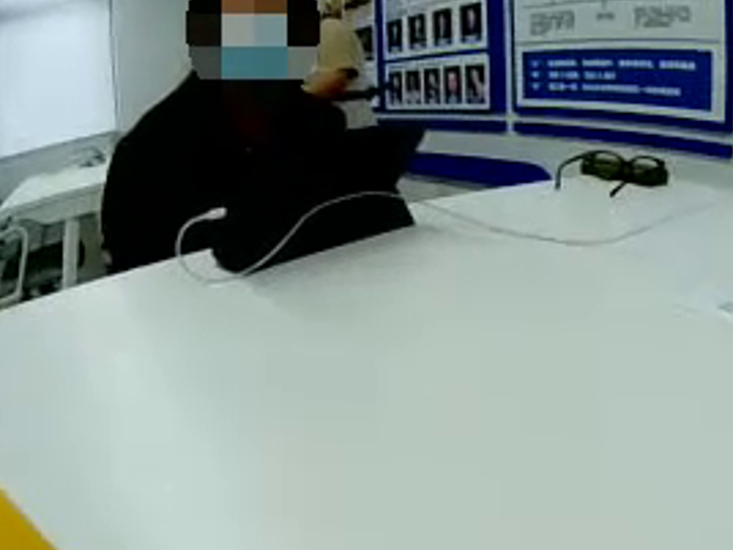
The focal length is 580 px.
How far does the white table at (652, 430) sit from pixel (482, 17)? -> 297.6 cm
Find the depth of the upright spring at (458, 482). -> I can't tell, because I don't see any upright spring.
